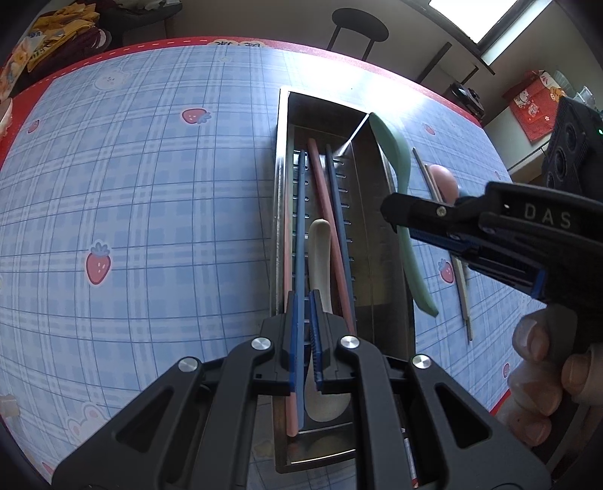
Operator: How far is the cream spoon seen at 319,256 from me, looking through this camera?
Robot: around 16.4 centimeters
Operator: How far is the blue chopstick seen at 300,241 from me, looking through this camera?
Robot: around 16.6 centimeters
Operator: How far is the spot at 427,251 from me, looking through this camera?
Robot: around 21.7 centimeters
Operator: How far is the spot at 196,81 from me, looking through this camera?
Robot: around 20.1 centimeters
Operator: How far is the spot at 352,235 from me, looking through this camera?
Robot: around 19.1 centimeters
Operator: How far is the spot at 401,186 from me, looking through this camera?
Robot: around 13.4 centimeters
